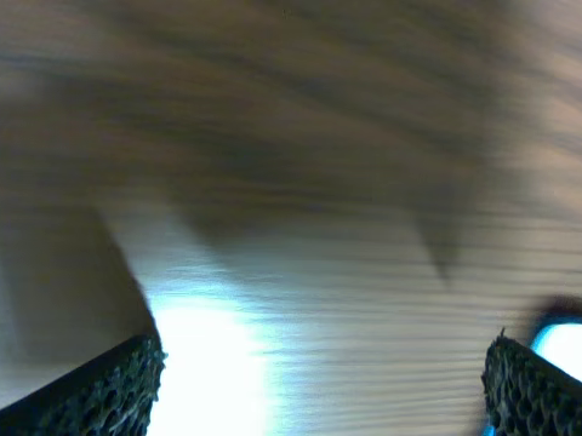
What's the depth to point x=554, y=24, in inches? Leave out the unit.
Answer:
3.7
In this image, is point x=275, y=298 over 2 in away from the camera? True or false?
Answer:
true
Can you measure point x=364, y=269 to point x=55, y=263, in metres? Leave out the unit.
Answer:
0.070
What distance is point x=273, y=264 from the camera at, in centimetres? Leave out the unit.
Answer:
9.6
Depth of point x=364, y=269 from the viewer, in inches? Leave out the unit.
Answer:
4.0
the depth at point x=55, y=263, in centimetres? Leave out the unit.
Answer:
8.5
